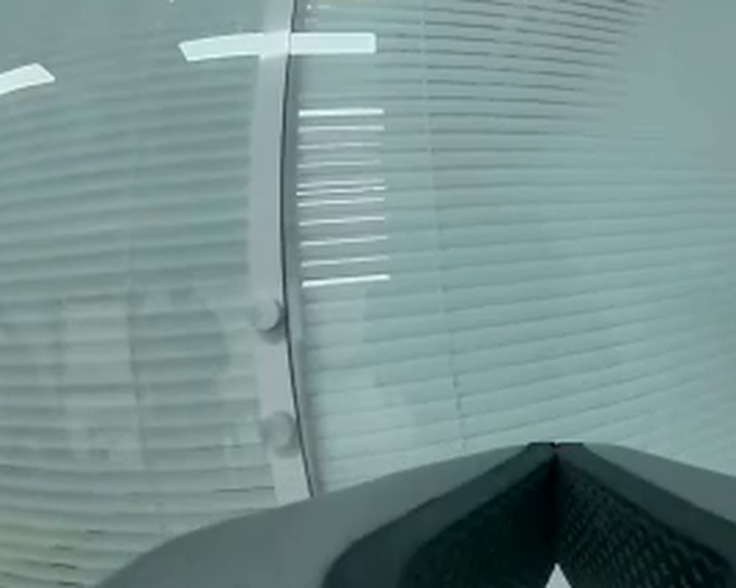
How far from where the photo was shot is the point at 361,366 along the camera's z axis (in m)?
0.397

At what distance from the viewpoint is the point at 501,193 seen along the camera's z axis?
1.318 ft

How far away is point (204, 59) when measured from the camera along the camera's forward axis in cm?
42.5

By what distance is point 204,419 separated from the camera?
0.399 metres

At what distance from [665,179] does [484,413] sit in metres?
0.349

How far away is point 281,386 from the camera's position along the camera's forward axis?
0.397 metres

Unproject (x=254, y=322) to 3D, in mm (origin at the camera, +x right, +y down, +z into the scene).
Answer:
(-104, 26, 402)

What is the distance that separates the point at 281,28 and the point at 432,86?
0.180 metres

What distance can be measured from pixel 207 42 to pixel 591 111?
0.444 meters

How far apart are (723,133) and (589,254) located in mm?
297

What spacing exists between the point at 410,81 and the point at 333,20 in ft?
0.383

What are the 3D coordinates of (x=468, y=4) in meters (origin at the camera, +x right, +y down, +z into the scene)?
(0.095, -0.348, 0.422)

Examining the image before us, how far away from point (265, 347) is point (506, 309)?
0.750 feet

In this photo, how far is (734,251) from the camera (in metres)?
0.379

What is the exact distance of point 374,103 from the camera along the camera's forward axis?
0.416m

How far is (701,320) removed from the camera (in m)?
0.377

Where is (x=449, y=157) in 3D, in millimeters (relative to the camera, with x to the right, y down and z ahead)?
(77, -139, 407)

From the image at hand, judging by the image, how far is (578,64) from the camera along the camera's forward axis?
1.341ft
